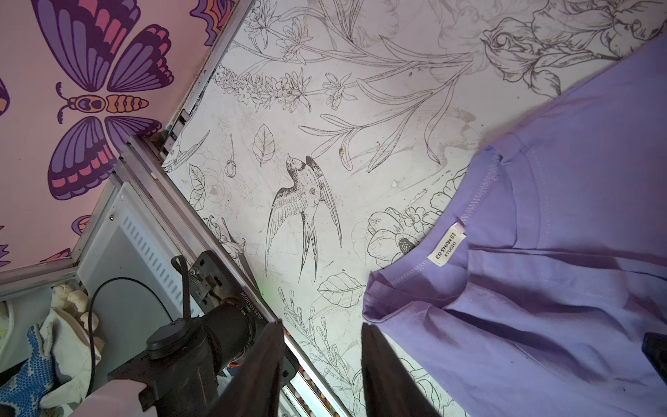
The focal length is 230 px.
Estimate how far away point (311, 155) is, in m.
0.281
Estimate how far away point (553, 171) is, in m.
0.208
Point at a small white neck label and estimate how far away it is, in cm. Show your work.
Pixel: (455, 236)
Edges: (434, 263), (462, 226)
Span in the image = √((462 − 434)² + (263 − 226)²) = 46 px
Physical span ≈ 4.5 cm
Distance = focal length × physical span / span in the image = 230 × 4.5 / 46 = 22.5 cm
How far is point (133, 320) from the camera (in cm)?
39.5
